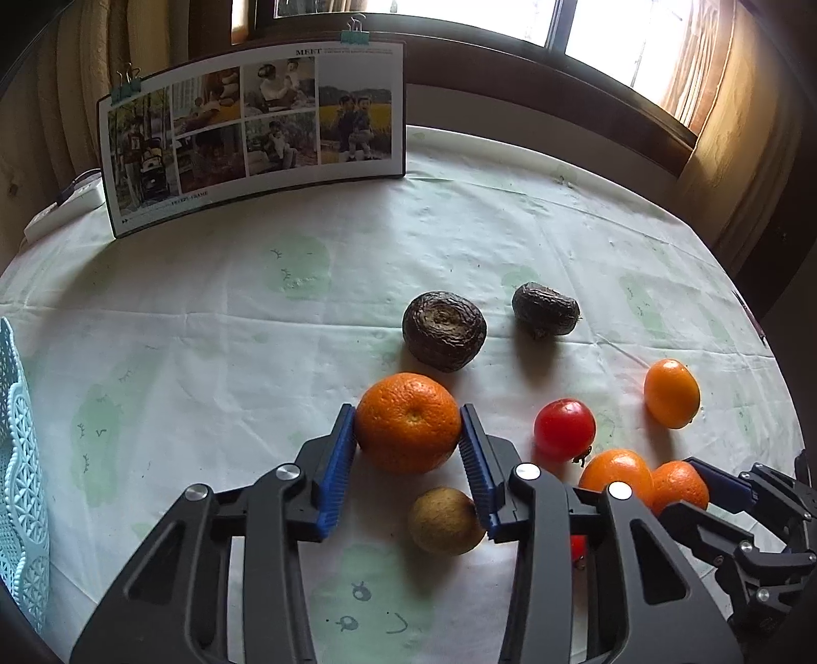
### Which way should I push the large orange @ column 407, row 418 to get it closer to the red tomato @ column 566, row 423: right or left, from the camera's view?
right

### If the red tomato @ column 566, row 423 and the large orange @ column 407, row 418 traded places in a tray, with the large orange @ column 407, row 418 moving to where the red tomato @ column 566, row 423 is, which way in the image would the large orange @ column 407, row 418 move, right or left?
right

